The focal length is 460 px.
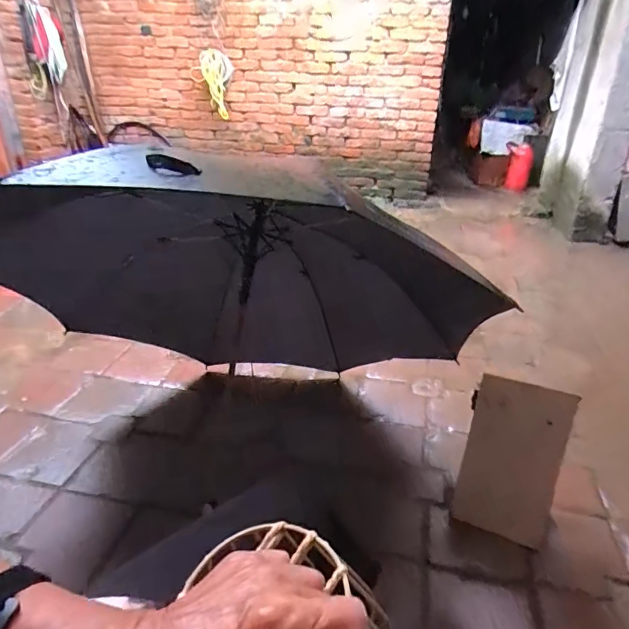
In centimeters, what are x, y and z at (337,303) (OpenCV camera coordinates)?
(6.4, -3.1, 127.9)

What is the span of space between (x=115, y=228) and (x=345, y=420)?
2.526 feet

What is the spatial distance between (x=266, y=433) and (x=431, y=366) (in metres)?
0.599

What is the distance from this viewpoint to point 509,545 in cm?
97.3

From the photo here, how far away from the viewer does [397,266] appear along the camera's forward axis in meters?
1.145

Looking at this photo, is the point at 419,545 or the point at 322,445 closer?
the point at 419,545

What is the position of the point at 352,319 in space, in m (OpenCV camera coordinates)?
(0.110, 0.012, 1.317)

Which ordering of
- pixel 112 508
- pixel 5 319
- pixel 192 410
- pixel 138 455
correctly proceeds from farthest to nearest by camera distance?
1. pixel 5 319
2. pixel 192 410
3. pixel 138 455
4. pixel 112 508

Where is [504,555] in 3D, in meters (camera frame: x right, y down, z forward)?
(0.389, 0.491, 0.960)

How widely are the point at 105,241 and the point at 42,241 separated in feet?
0.426

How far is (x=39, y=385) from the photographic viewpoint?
57.77 inches

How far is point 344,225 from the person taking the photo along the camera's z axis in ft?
3.342

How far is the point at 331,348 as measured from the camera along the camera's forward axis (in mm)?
1442

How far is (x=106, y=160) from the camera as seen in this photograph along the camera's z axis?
64.1 centimetres

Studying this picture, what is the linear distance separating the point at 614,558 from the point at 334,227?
0.918m

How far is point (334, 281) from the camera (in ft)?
3.950

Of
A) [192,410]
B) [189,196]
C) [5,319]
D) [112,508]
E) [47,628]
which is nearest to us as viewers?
[47,628]

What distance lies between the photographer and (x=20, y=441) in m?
1.238

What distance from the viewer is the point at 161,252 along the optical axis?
3.723ft

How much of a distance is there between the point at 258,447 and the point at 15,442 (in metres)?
0.636

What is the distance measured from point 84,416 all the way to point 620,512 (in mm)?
1405

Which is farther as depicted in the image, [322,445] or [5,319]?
[5,319]

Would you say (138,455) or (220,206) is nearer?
(220,206)
